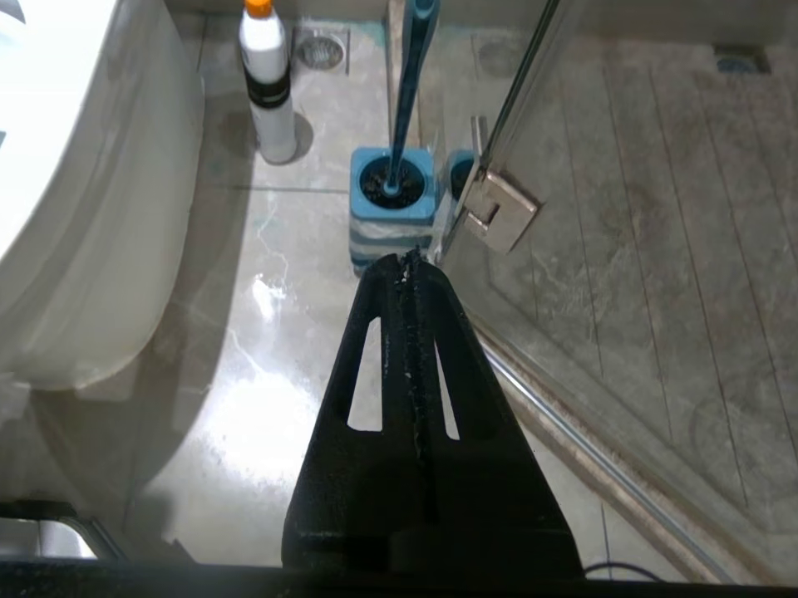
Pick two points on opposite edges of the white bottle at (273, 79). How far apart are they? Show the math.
Physical size ~ 5.4 cm
Opposite edges: (247, 83), (289, 78)
Apparent size = sqrt((289 - 247)**2 + (83 - 78)**2) = 42 px
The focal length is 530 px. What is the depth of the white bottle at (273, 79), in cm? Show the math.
Depth = focal length * physical size / apparent size = 530 * 5.4 / 42 = 68.1 cm
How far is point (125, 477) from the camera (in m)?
0.67
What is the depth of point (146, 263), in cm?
69.6
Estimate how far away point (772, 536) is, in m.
0.63
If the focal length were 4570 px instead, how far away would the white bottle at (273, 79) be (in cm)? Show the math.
Depth = focal length * physical size / apparent size = 4570 * 5.4 / 42 = 587.6 cm
